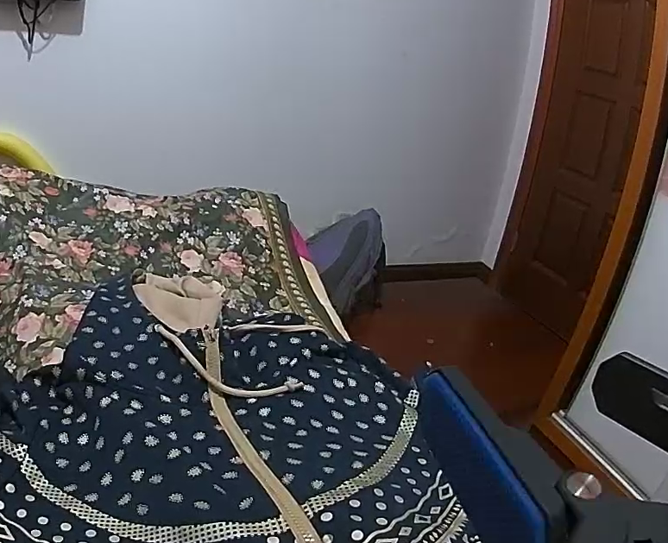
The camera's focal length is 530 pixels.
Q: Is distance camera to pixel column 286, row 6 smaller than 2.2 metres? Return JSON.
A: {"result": true}
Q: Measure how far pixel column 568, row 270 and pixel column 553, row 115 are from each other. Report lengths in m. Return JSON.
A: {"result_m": 0.66}
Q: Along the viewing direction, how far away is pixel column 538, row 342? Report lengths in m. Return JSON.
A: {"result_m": 2.10}
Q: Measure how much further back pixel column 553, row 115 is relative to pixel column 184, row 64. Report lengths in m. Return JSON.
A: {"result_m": 0.63}
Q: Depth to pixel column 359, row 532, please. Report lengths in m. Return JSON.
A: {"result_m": 0.34}
